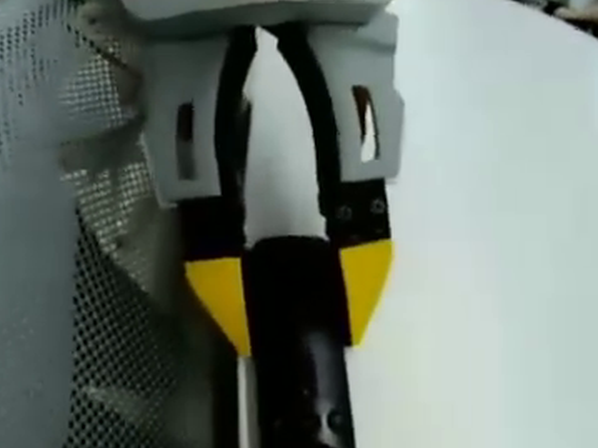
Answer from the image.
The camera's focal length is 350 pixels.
Prompt: How far off is the remote near <303, 390> from whoever took this picture? A rough figure will do.
Response: Approximately 12cm.

Prompt: please estimate depth for the surface at <164, 100>
A rough figure will do.
Response: Estimated at 11cm.

Prompt: Estimate the distance that separates the remote near <303, 390> and the surface at <300, 155>. A rough figure will do.
Response: Around 14cm, point to point.

